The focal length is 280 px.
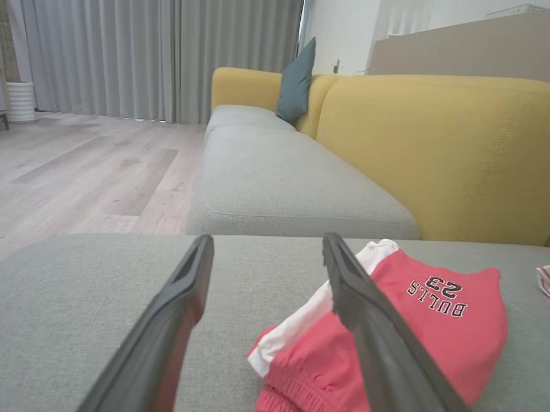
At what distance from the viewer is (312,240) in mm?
466

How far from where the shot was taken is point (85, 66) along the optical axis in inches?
121.67

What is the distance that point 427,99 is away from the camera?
785 mm

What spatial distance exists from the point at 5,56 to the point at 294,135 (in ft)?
9.450

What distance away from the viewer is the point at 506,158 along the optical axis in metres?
0.582

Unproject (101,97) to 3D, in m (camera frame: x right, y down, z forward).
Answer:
(-2.042, -1.284, 3.244)

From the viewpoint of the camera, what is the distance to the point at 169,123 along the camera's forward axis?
11.085 ft

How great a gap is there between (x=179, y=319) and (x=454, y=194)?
738 mm

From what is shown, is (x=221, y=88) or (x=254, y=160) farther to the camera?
(x=221, y=88)

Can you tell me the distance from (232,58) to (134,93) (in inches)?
48.46

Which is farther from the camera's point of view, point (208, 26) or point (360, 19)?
point (208, 26)

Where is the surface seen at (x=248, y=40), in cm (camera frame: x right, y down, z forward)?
(-30.5, -192.8, 330.6)

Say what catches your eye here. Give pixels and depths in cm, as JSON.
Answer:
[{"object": "yellow backrest", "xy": [461, 154], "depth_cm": 64.2}]

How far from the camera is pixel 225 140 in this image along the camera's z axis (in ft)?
3.730

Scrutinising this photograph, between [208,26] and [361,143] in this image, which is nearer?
[361,143]

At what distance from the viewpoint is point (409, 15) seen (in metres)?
1.625

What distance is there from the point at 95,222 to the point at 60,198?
1.083 feet

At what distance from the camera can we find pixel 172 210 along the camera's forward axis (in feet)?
4.217
